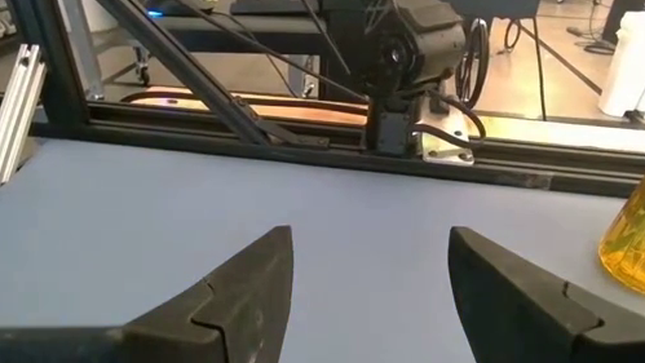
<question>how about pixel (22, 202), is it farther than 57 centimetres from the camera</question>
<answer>No</answer>
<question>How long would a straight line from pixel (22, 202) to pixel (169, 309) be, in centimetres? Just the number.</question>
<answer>39.6</answer>
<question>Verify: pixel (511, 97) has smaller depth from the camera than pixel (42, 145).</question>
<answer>No</answer>
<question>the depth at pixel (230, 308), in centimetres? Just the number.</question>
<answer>6.4</answer>
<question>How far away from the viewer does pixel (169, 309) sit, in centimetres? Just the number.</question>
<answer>6.4</answer>
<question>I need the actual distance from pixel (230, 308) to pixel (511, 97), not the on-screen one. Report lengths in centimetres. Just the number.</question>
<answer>324.6</answer>
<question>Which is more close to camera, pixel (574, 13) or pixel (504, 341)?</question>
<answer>pixel (504, 341)</answer>
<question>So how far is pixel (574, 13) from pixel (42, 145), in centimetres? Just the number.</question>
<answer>525.8</answer>
